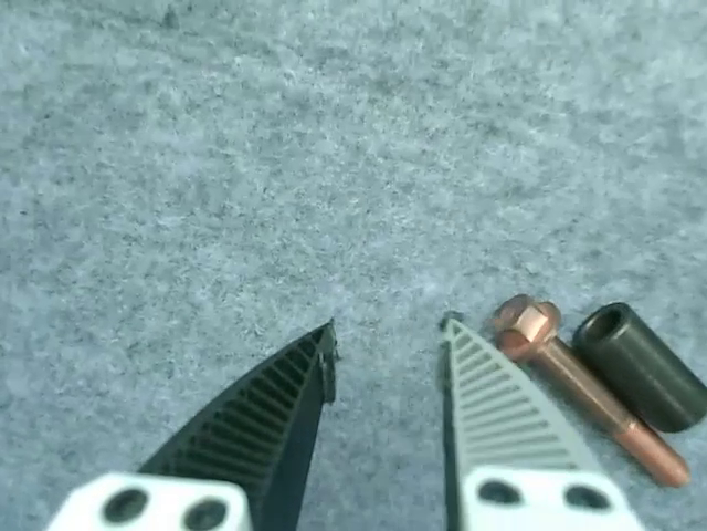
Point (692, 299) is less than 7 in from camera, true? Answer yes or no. Yes
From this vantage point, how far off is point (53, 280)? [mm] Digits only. 152
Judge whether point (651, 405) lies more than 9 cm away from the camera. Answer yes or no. Yes
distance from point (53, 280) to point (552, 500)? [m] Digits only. 0.147
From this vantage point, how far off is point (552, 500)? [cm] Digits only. 7.1
